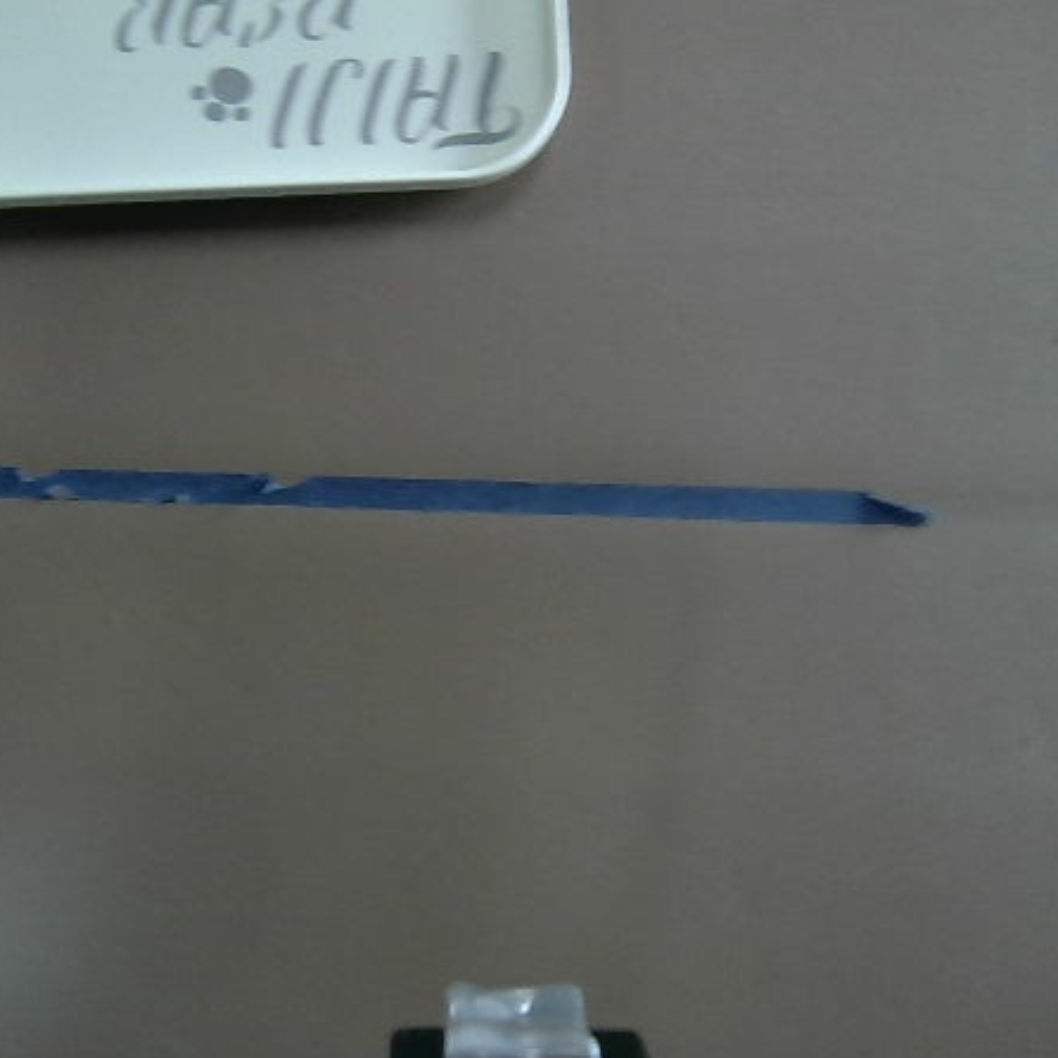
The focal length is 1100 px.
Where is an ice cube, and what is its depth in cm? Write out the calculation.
Pixel: (518, 1023)
Edges: (444, 1031), (591, 1031)
Size in the image = 591 - 444 = 147 px
Real size ≈ 2.1 cm
Distance from the camera = focal length * real size / size in the image = 1100 * 2.1 / 147 = 15.7 cm
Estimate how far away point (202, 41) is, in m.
0.356
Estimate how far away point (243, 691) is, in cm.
32.9
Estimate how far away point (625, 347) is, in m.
0.333
